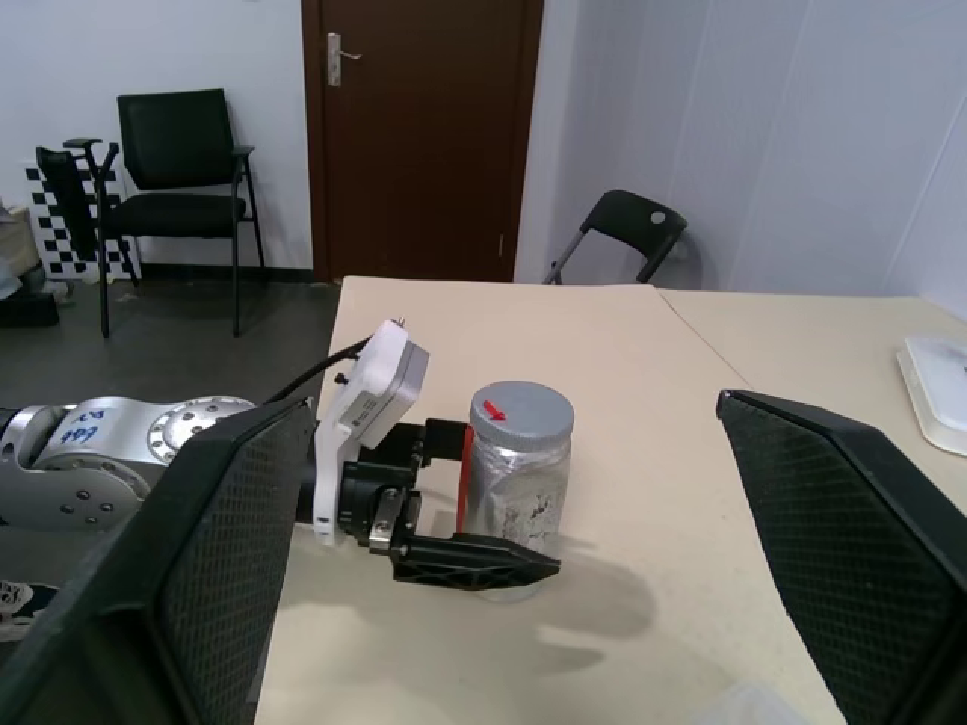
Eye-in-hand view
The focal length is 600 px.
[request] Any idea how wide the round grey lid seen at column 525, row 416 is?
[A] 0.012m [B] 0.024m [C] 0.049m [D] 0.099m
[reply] C
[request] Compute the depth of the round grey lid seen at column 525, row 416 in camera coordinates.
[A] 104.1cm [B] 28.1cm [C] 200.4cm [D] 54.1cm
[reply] B
